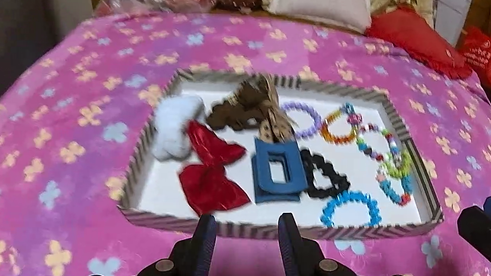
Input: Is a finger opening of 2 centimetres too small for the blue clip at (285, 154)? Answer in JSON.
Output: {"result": true}
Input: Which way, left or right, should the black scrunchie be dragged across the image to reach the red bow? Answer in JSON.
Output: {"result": "left"}
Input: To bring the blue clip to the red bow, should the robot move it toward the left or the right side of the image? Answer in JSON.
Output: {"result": "left"}
